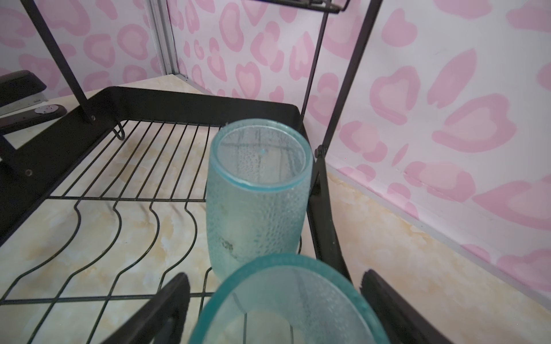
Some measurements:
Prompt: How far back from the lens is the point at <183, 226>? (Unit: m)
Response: approx. 0.198 meters

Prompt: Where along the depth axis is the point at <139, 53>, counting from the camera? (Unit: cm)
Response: approx. 49.2 centimeters

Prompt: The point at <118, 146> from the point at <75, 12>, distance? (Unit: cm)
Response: approx. 33.7 centimeters

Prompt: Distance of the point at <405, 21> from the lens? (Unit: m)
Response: approx. 0.213 meters

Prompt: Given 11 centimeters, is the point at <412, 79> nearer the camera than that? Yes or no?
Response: no

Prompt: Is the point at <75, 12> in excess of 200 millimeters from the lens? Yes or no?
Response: yes

